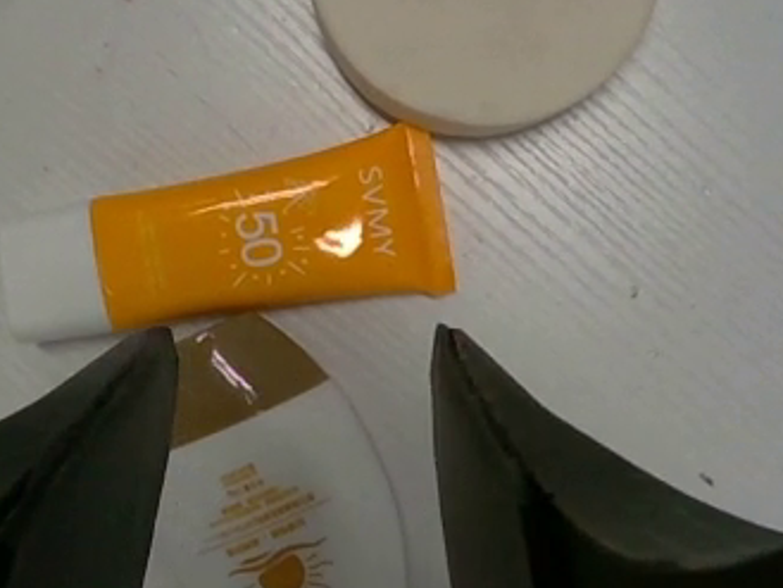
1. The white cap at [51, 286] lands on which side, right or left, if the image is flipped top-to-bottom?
left
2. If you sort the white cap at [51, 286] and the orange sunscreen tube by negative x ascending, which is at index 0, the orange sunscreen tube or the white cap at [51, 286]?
the orange sunscreen tube
